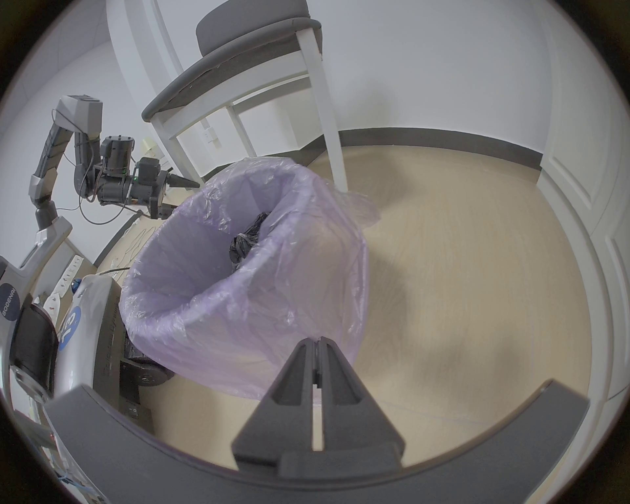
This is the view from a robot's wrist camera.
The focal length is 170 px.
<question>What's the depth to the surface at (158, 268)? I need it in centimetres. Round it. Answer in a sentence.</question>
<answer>The camera sees the surface at (158, 268) at a depth of 17 cm.</answer>
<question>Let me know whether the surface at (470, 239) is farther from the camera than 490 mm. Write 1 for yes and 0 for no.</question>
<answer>0</answer>
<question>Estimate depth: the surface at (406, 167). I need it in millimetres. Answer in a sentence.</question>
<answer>Relative to the camera, the surface at (406, 167) sits at a depth of 571 mm.</answer>
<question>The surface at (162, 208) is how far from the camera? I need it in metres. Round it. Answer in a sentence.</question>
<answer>The surface at (162, 208) sits 0.23 m from the camera.</answer>
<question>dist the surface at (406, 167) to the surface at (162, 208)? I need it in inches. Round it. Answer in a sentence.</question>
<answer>The distance of the surface at (406, 167) from the surface at (162, 208) is about 30 in.</answer>
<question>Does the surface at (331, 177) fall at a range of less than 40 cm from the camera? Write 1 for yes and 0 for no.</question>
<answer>0</answer>
